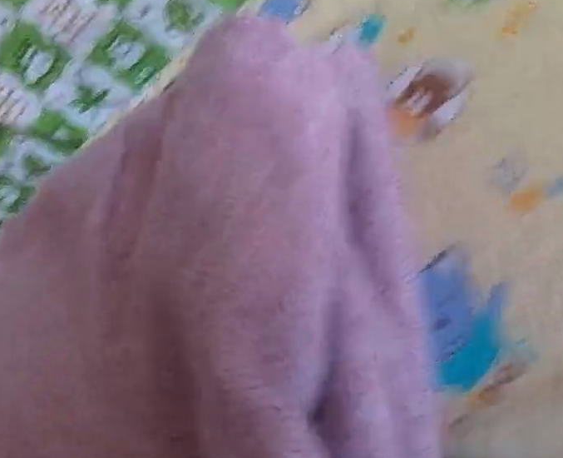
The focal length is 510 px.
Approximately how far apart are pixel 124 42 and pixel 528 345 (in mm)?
265

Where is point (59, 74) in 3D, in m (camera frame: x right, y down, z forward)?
(-0.136, -0.101, 0.287)

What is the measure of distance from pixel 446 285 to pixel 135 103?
242mm

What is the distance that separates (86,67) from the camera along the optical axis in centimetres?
28.7

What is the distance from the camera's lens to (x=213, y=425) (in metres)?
0.094

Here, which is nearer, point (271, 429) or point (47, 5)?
point (271, 429)

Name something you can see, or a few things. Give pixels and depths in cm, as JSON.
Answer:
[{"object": "garment", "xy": [274, 356], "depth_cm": 9.6}]

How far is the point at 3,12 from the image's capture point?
0.809ft

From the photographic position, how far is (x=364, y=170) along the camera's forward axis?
0.125 metres

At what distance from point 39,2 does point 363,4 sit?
183 millimetres

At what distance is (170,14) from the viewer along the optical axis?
0.263m

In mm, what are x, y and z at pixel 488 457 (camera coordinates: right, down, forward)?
(46, 49, 98)

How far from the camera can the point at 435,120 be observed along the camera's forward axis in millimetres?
135

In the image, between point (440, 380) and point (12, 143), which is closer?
point (440, 380)

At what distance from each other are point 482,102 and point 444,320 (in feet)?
0.194

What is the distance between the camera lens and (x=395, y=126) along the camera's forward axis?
145 millimetres

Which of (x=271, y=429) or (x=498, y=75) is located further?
(x=498, y=75)

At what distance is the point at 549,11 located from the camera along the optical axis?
0.401 feet
